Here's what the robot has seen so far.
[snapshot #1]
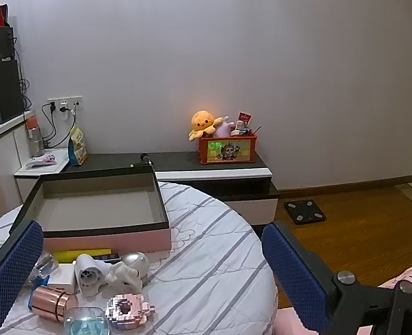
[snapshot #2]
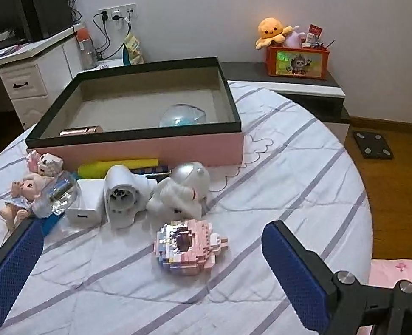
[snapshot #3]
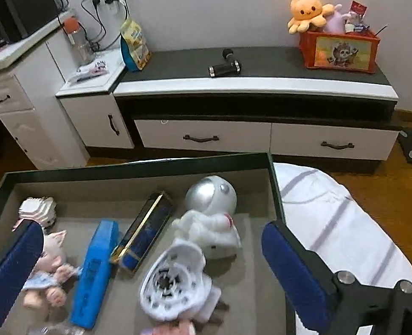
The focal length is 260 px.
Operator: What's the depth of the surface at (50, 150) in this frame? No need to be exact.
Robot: 4 feet
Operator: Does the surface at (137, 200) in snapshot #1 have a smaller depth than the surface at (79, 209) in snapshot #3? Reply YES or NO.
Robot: NO
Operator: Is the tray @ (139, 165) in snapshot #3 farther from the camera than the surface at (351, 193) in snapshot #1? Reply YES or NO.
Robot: NO
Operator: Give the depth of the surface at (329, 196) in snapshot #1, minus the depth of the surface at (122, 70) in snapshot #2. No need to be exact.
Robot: 5 feet
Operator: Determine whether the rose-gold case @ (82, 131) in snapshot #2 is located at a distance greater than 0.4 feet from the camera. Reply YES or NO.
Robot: YES
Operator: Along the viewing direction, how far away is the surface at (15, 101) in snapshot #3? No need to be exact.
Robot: 3 feet
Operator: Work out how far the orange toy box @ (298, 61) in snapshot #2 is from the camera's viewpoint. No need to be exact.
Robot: 4 feet
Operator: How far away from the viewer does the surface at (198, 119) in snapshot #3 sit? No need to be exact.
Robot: 3 feet
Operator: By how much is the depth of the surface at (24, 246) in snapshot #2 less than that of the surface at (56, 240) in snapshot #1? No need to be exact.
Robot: 1 foot
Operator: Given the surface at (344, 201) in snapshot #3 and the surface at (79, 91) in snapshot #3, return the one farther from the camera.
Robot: the surface at (79, 91) in snapshot #3
